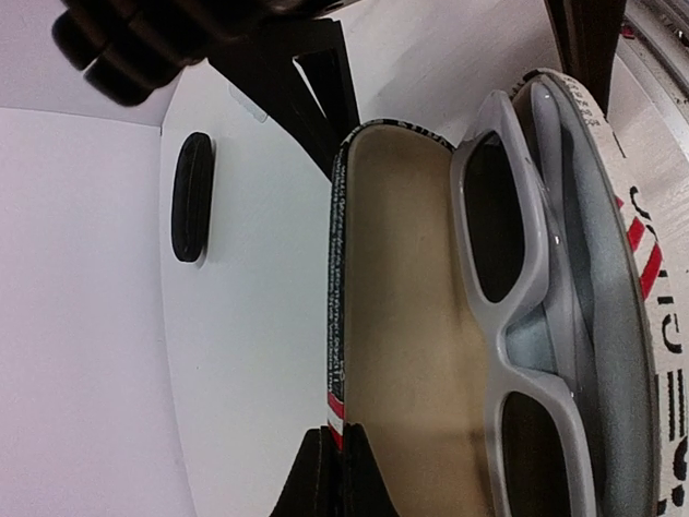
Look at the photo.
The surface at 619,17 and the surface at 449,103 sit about 100 mm from each other.
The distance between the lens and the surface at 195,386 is 457 mm.
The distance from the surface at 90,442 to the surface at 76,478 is 71 mm.
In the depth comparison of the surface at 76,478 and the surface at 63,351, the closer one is the surface at 76,478.
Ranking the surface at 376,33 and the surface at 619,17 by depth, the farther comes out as the surface at 376,33.
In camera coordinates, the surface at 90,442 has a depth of 475 mm.
